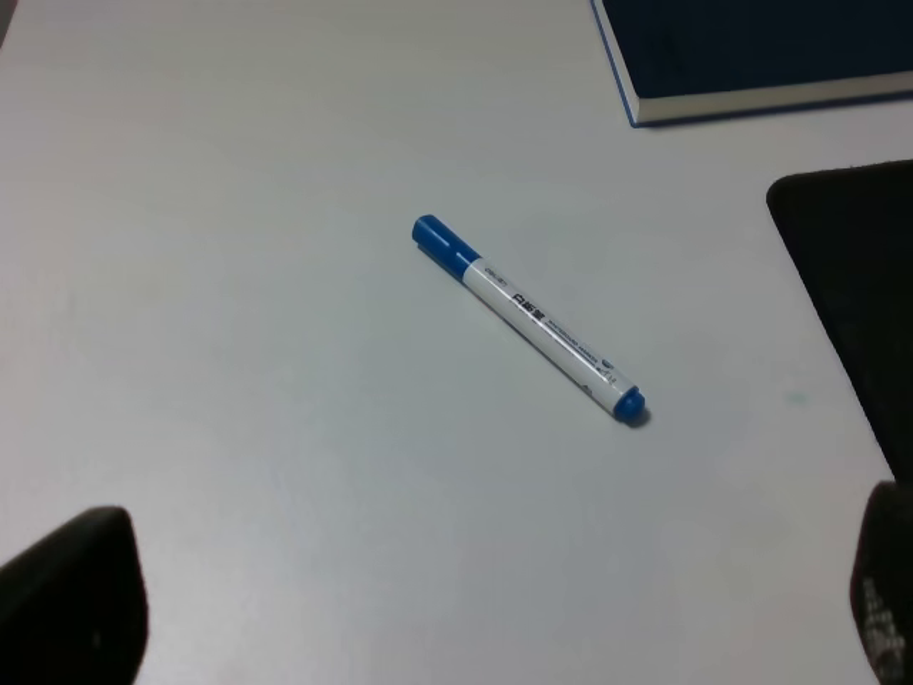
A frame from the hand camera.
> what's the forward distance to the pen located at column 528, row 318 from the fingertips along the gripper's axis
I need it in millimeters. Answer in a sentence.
To be level with the pen located at column 528, row 318, the gripper must still advance 256 mm.
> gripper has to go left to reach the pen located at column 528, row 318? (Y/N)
N
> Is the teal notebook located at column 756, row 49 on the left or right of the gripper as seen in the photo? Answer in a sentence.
Horizontally, the teal notebook located at column 756, row 49 is offset from the gripper to the right.
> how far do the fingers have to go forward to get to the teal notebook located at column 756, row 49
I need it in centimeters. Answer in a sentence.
In the gripper's forward direction, the gap from the tips to the teal notebook located at column 756, row 49 measures 40.6 cm.
